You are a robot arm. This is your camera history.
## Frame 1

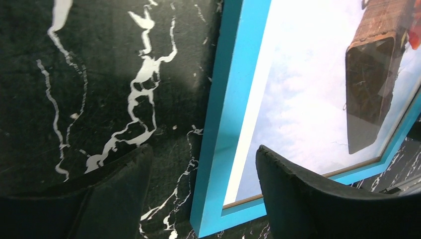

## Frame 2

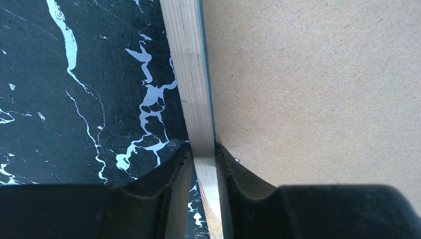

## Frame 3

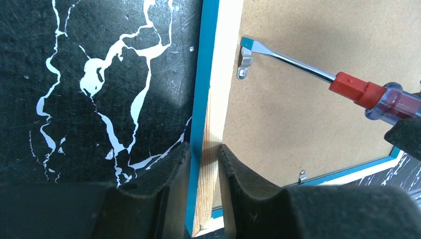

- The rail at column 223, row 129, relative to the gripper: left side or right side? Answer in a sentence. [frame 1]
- To bring the tool in line with the rail at column 223, row 129, nudge it right.
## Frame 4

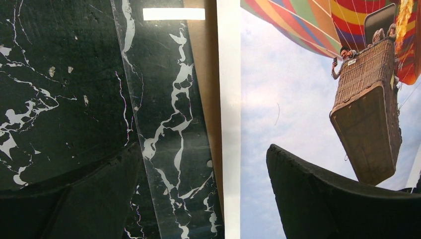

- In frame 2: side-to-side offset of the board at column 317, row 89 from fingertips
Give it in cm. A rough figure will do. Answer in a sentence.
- The left/right displacement of the board at column 317, row 89 relative to the tool tip is 6 cm right.
